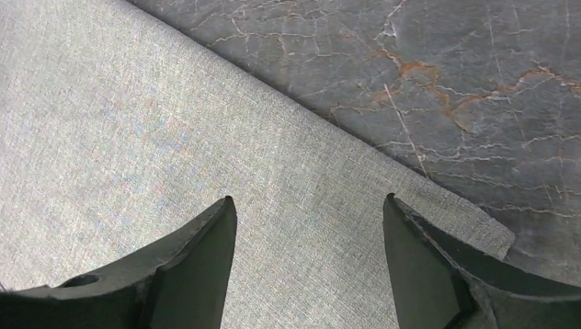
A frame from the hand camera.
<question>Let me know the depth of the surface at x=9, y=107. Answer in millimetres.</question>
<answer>324 millimetres</answer>
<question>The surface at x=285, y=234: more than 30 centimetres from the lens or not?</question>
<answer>no</answer>
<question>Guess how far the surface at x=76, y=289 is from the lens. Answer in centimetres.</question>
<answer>6.9 centimetres</answer>
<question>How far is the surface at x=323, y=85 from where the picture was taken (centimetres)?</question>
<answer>19.0 centimetres</answer>
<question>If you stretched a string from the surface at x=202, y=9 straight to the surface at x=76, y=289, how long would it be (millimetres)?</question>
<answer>196 millimetres</answer>
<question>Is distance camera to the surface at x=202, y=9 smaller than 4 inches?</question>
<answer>no</answer>
